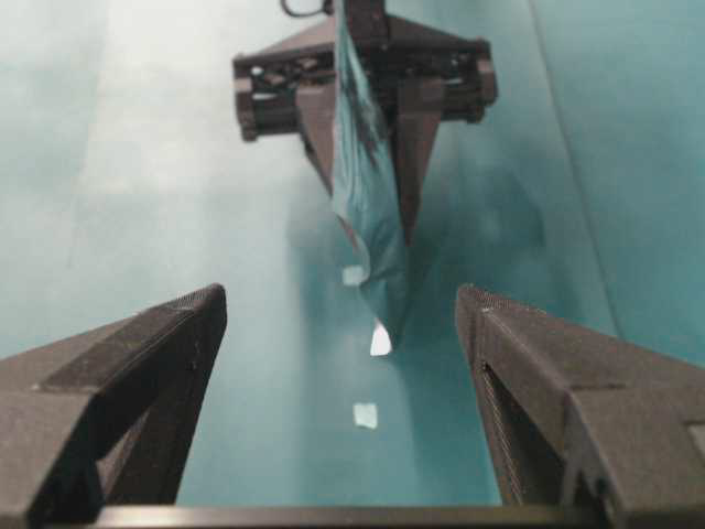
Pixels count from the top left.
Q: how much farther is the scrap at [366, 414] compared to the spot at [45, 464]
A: ~30.1 cm
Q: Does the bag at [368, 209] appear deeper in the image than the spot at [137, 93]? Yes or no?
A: no
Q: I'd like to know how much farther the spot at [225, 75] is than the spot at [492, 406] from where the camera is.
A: ~37.7 cm
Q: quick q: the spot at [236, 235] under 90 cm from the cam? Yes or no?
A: yes
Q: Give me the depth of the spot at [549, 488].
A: ~11.5 cm
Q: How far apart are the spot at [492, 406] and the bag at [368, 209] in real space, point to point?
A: ~16.3 cm
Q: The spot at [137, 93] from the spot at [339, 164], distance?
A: ~28.6 cm
